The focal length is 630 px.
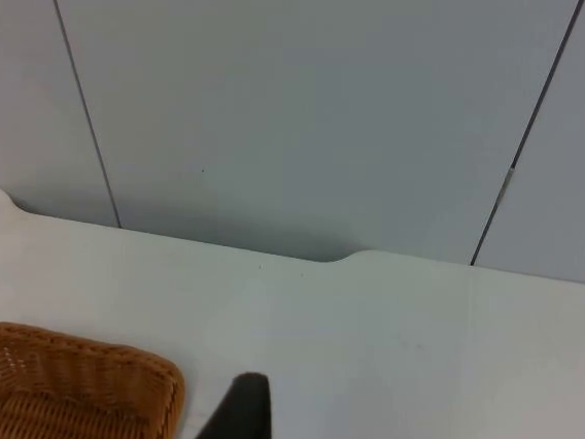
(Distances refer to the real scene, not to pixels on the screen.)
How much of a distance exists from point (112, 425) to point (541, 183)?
1.440 ft

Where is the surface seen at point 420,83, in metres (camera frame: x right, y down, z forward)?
(0.106, -0.112, 0.526)

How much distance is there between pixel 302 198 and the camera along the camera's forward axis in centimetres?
65.8

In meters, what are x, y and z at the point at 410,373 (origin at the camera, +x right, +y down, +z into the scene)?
(0.112, 0.146, 0.590)

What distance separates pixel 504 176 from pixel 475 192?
3.2 centimetres

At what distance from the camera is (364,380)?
584 millimetres

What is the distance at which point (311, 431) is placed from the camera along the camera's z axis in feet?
1.796

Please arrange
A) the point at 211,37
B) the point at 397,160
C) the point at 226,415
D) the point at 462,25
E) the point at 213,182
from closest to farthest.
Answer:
the point at 226,415 < the point at 462,25 < the point at 211,37 < the point at 397,160 < the point at 213,182

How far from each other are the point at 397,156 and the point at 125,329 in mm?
312

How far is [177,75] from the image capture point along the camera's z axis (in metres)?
0.574

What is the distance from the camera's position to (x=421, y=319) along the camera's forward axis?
634 millimetres

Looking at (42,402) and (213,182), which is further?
(213,182)

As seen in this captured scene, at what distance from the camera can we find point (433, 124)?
0.554 meters

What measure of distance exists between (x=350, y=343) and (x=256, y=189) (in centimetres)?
18.8

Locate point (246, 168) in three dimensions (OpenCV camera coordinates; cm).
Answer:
(-4.7, -5.2, 64.2)

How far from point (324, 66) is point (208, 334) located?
0.277 meters

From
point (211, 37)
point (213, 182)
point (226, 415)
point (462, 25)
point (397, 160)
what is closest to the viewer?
point (226, 415)

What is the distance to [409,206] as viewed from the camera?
63.5 cm

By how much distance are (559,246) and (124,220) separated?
0.484 meters

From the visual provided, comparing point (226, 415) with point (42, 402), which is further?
point (42, 402)

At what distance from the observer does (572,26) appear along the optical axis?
1.519 ft

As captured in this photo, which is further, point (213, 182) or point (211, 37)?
point (213, 182)

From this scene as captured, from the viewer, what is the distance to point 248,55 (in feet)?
1.774
